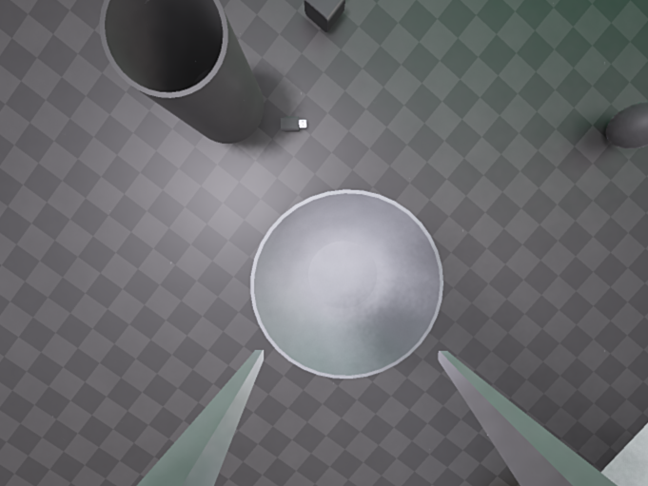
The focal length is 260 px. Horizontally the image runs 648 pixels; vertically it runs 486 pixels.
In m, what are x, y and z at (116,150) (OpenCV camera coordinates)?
(-0.211, -0.095, 0.262)

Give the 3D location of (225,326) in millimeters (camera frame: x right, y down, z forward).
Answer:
(-107, 92, 286)

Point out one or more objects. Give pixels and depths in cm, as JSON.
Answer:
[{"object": "ball", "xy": [638, 125], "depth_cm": 23.6}, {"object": "mug", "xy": [181, 53], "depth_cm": 21.7}, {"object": "plug", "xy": [292, 124], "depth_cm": 25.5}, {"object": "bowl", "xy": [346, 283], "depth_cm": 27.9}, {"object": "charger", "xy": [325, 4], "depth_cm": 23.2}]

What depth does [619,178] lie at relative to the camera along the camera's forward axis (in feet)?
0.906

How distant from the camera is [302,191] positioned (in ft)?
0.887

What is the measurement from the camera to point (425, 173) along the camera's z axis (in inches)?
10.67

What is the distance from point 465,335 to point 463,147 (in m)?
0.207

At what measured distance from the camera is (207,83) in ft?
0.520

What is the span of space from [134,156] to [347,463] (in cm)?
41.6

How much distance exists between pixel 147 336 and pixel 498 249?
0.396 metres

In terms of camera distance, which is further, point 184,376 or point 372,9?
point 184,376

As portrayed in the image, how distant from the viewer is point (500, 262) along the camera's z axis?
0.931 feet

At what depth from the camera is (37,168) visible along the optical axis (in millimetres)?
262

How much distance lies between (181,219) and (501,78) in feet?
1.194

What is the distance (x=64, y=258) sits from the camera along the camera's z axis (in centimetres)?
27.3

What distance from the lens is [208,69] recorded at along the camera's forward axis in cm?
25.1
